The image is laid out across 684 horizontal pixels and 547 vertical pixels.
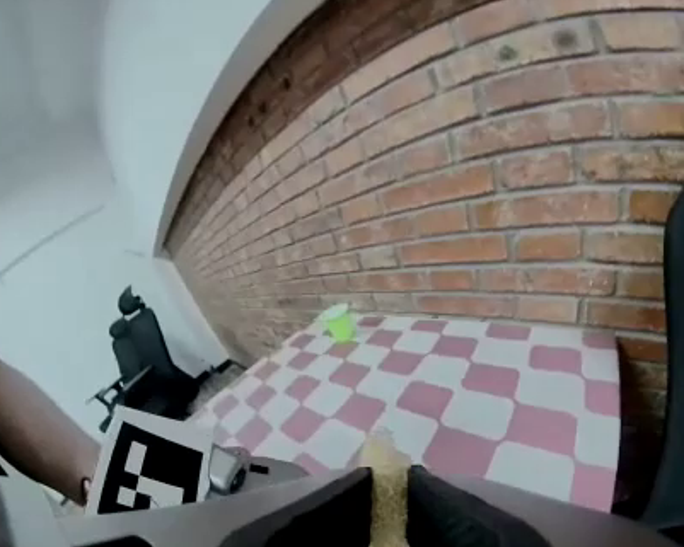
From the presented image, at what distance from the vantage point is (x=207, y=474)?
0.398ft

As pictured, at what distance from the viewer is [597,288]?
11.94 inches

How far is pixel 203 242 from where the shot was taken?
153.9 cm

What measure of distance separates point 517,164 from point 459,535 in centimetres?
46.1

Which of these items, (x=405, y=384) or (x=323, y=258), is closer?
(x=405, y=384)

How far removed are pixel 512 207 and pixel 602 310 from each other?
0.786ft

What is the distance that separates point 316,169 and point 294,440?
0.61 metres

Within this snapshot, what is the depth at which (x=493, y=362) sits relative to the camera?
0.36m

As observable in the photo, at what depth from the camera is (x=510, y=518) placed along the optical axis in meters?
0.04

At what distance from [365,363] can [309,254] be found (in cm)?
43.5

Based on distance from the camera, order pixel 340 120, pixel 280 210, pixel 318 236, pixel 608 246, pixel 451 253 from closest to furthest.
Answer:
pixel 608 246 < pixel 451 253 < pixel 340 120 < pixel 318 236 < pixel 280 210

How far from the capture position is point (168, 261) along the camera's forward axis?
2.55 metres

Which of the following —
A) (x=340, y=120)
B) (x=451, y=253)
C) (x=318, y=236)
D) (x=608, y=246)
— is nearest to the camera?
(x=608, y=246)

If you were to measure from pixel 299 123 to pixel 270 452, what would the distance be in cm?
72.1

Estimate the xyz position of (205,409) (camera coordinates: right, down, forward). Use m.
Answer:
(-0.374, 0.334, 0.591)

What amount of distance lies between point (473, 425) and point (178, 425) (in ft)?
1.09

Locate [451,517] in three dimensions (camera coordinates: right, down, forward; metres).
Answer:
(0.031, 0.073, 0.051)

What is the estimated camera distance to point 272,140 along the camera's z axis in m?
0.73

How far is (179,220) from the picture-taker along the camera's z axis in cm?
172.0

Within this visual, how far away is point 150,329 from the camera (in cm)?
158.6

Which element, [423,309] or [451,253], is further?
[423,309]

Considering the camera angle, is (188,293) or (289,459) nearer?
(289,459)

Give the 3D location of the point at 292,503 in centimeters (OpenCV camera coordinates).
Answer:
(-1.9, 6.9, 6.0)
